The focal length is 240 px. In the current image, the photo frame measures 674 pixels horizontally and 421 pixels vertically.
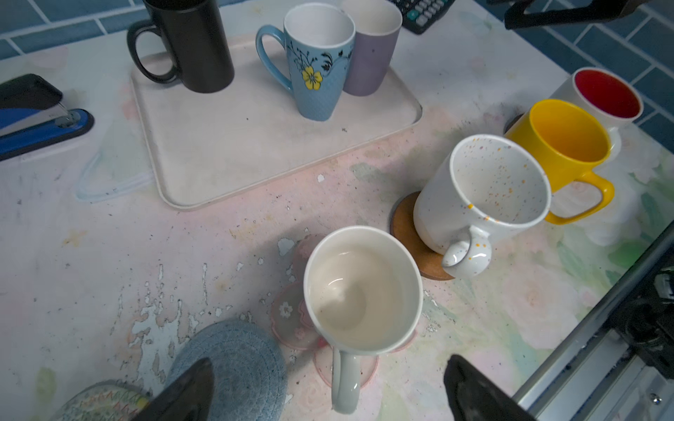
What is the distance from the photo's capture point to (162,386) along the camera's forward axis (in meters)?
0.212

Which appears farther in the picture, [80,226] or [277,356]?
[80,226]

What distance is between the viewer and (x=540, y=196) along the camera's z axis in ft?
0.674

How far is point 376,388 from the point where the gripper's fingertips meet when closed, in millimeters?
169

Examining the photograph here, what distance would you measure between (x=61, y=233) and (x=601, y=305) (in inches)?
24.27

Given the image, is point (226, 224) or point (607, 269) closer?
point (226, 224)

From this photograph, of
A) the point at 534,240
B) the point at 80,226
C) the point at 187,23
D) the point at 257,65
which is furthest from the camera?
the point at 257,65

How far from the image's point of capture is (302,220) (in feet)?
0.930

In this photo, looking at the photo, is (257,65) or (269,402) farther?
(257,65)

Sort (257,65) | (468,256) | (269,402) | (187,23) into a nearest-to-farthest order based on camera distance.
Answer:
(468,256), (269,402), (187,23), (257,65)

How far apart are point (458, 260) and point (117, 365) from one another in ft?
1.052

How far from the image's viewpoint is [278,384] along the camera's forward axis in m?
0.220

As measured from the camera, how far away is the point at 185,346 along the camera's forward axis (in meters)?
0.222

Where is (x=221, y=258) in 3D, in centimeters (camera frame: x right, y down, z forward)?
(-11.7, 3.1, 25.9)

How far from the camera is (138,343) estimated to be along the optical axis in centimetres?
22.3

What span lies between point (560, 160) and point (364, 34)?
0.819 ft

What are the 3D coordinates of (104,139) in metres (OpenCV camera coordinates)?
(-0.283, -0.105, 0.300)

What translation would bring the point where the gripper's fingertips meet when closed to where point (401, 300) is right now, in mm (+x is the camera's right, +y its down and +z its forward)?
(57, 1, 88)

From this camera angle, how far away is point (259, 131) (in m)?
0.323

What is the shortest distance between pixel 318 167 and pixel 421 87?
0.232 meters

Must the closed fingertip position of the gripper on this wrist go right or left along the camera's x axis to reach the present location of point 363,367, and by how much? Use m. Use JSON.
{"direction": "right", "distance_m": 0.034}

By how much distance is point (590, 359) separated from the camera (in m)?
0.257

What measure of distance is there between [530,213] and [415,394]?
0.616 feet

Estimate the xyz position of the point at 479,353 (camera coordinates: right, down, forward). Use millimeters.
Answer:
(158, 122, 248)

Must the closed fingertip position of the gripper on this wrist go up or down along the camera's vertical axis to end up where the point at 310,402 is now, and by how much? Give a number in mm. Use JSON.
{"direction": "down", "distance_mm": 99}

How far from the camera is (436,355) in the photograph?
0.242 meters

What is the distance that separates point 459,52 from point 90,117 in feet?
1.940
